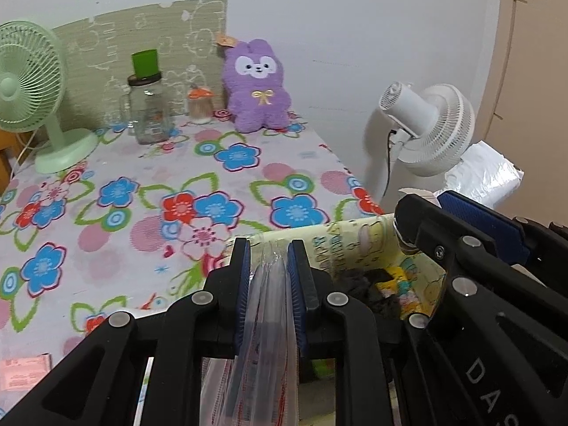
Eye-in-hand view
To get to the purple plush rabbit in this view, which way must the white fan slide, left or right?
Left.
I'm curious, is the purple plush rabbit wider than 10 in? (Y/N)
N.
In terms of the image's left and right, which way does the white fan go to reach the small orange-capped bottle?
Left.
